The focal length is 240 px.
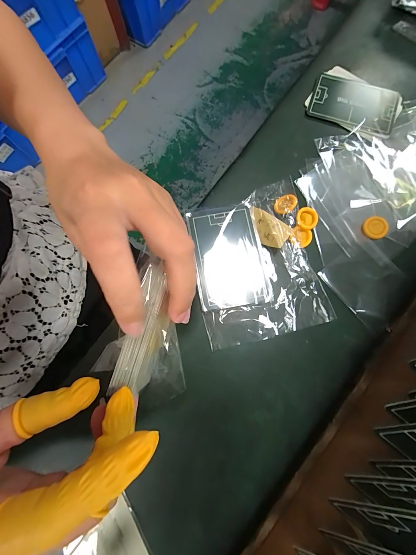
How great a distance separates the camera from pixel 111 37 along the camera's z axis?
1.160 metres

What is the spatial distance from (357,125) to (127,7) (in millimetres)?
1437

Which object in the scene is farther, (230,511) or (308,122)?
(308,122)

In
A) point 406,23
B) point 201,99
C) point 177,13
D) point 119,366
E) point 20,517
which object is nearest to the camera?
point 20,517

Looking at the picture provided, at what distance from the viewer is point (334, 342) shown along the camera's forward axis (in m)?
0.200

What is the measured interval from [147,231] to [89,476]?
0.110 meters

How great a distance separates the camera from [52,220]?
12.74 inches

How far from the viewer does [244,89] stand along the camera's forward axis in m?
1.182

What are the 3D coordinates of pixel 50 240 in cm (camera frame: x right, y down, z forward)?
(-20.1, -4.7, 31.7)

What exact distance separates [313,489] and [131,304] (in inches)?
6.50

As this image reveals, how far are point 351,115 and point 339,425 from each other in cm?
27.9

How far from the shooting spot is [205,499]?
0.177 m

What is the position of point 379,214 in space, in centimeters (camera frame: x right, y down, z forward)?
(15.5, -5.7, 22.0)

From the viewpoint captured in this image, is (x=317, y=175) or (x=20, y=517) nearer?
(x=20, y=517)

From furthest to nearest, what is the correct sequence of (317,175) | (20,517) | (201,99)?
(201,99) → (317,175) → (20,517)

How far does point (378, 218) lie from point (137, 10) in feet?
4.947

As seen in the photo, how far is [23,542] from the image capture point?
0.093 metres

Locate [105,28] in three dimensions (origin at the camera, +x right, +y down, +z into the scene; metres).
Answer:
(-0.465, -1.130, 1.133)

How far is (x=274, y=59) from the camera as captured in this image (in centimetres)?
124.0

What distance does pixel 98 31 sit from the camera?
1140 millimetres

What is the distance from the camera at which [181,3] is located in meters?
1.292

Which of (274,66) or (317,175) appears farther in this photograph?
(274,66)

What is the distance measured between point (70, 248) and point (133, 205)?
0.246m
